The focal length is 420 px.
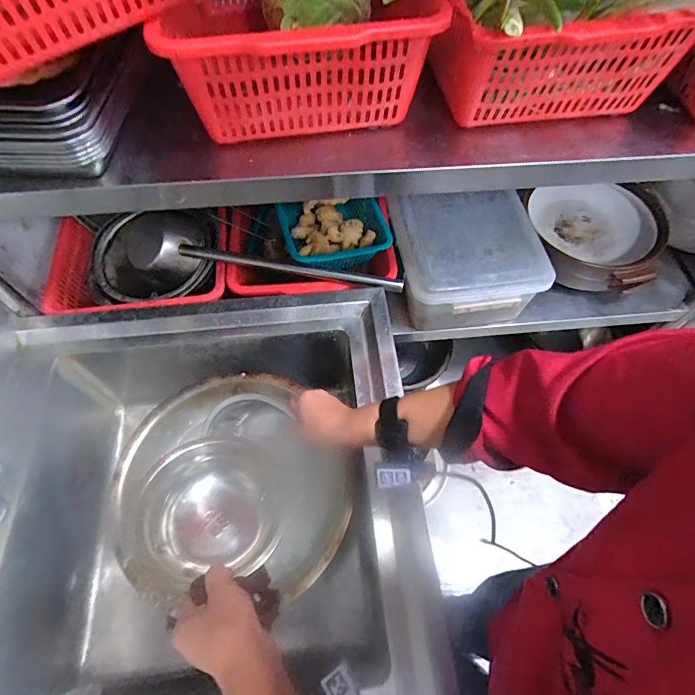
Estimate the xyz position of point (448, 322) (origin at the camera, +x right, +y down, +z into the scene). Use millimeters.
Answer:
(225, -56, 933)

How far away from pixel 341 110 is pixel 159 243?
49.5 cm

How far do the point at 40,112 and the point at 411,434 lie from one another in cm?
55.9

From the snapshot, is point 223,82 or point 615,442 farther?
point 223,82

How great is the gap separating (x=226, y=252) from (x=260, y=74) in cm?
41.7

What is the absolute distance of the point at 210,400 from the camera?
79.0 cm

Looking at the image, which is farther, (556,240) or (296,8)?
(556,240)

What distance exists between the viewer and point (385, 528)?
631 millimetres

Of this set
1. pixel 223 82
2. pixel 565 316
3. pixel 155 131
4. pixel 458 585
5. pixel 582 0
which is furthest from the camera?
pixel 458 585

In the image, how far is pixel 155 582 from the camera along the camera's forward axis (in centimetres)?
68.3

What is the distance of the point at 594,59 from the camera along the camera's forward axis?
529 millimetres

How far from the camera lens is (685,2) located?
1.435ft

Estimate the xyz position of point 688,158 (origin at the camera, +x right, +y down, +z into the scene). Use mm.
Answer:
(493, -273, 608)

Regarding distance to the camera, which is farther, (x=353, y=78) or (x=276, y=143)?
(x=276, y=143)

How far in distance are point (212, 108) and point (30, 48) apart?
18.0cm

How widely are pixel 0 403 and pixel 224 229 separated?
50.6 centimetres

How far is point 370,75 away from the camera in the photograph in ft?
1.699

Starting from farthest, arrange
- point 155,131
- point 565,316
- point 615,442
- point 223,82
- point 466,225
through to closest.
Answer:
1. point 565,316
2. point 466,225
3. point 155,131
4. point 223,82
5. point 615,442

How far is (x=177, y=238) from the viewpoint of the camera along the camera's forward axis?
85.8cm

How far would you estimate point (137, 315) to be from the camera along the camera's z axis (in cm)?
76.7

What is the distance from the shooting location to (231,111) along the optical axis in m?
0.529

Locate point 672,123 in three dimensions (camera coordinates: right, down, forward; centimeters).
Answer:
(48.8, -33.7, 63.2)

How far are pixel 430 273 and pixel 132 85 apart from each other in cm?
57.4
